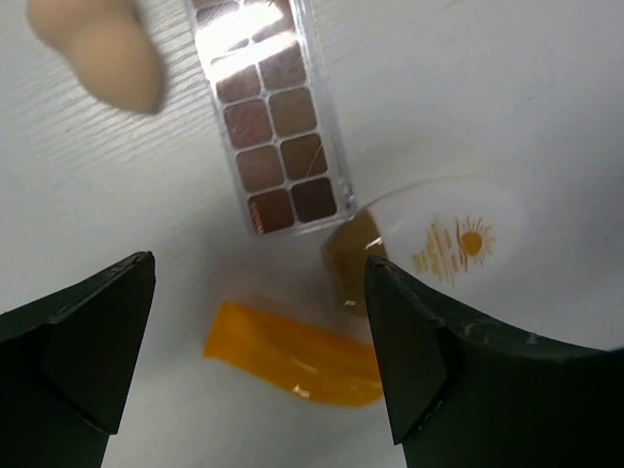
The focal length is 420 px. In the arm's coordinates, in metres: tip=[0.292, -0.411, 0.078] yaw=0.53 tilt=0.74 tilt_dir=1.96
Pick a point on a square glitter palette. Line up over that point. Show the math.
Square glitter palette: pixel (246, 1)
Going straight down, the gripper lands at: (248, 232)
Offset right in the image ≈ 0.001 m
Offset up in the image ≈ 0.104 m
Image right, in the arm's axes = (cos(yaw), sin(yaw)) = (cos(0.53), sin(0.53)) = (0.863, 0.506)
Image up, in the arm's axes = (-sin(yaw), cos(yaw)) = (-0.506, 0.863)
Move = offset right · image right + offset up · image up = 0.001 · (0.863, 0.506) + 0.104 · (-0.506, 0.863) = (-0.052, 0.090) m
New position = tip + move = (0.292, -0.411) + (-0.052, 0.090) = (0.240, -0.321) m
Length of the move = √((-0.052)² + 0.090²) = 0.104 m
Lined up to begin with (within 0.02 m)? 0.104 ≥ 0.02, so no
